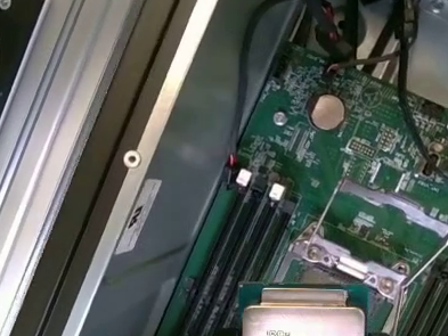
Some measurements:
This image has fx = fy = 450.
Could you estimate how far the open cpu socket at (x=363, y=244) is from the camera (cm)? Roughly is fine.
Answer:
26 cm
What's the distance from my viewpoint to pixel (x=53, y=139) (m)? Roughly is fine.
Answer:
0.32 m
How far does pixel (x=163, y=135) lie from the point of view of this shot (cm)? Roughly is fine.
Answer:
13 cm
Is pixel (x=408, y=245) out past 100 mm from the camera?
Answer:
Yes
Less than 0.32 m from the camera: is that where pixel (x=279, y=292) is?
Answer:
Yes
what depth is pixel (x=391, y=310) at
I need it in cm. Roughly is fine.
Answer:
25 cm
